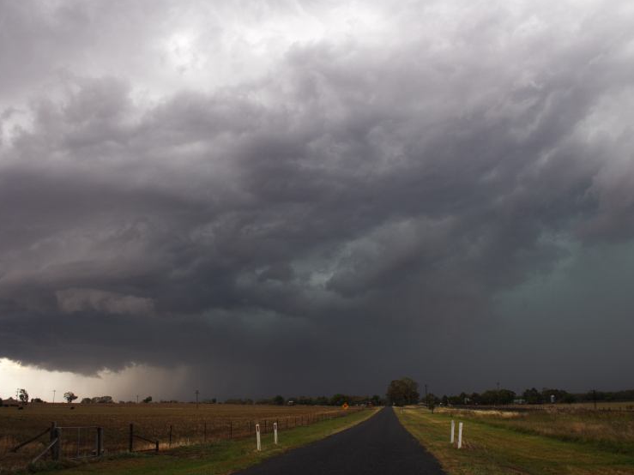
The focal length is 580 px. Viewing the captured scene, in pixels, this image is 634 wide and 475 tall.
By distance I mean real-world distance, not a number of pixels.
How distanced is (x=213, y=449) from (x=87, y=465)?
7.81 metres

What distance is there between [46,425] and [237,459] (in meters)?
53.9

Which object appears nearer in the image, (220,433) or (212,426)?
(220,433)

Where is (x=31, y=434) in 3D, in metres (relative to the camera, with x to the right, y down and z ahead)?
(-26.58, 18.36, 53.58)

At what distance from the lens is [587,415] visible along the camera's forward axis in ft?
210

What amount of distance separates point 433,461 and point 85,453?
1846 centimetres

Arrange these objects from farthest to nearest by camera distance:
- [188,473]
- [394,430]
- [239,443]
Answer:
[394,430] → [239,443] → [188,473]

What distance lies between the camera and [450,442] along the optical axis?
34658 mm

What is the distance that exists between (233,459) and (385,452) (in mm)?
7365

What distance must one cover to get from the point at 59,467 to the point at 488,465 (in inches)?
692

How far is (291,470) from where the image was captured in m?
19.9

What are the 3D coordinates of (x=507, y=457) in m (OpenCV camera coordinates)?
(9.63, 11.15, 29.37)

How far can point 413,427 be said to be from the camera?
5596cm

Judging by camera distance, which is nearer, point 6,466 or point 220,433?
point 6,466

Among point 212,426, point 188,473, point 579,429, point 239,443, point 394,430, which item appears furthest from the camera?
point 212,426

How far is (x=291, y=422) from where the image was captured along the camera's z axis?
71510mm

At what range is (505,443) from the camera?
38.9 meters

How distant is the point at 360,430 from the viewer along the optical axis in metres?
50.1

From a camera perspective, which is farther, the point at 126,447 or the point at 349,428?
the point at 349,428

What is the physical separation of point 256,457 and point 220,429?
3550cm

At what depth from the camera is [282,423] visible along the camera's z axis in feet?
224

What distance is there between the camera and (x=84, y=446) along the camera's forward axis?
1598 inches

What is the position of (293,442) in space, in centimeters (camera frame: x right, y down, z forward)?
(-140, 1244, 3494)
